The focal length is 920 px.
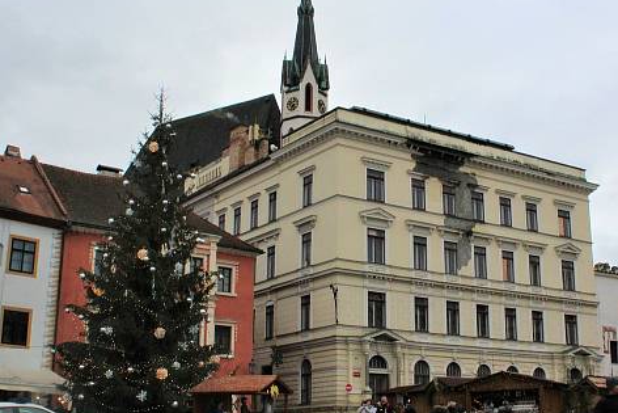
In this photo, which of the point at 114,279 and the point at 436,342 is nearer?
the point at 114,279

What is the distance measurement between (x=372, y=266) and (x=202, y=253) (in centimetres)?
1151

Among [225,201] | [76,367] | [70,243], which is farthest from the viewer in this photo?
[225,201]

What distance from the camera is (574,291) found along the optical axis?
62275 mm

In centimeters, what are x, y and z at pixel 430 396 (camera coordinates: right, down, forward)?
(503, 788, 3801)

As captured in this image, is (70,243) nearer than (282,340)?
Yes

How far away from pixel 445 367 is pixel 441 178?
11.9m

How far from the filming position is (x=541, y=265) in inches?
2419

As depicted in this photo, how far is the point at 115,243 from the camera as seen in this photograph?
30.8 metres

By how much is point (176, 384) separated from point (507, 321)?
34.3 m

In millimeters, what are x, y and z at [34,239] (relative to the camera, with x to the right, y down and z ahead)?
(-11777, 1411, 40500)

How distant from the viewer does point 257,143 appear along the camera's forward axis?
6726 cm

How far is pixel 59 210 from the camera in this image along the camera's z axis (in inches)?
1663

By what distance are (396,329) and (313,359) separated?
5.12 meters

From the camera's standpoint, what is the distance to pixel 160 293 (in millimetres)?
29893

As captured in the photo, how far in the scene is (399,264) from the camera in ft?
181

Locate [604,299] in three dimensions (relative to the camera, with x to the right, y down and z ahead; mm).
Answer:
(24134, 7605, 74045)

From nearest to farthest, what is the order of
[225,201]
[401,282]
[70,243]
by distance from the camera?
1. [70,243]
2. [401,282]
3. [225,201]

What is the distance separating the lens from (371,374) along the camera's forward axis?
51911 mm

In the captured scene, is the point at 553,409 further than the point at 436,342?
No

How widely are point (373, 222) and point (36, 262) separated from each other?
2129 centimetres

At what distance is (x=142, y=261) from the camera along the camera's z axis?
3000 cm

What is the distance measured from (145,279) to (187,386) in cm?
368
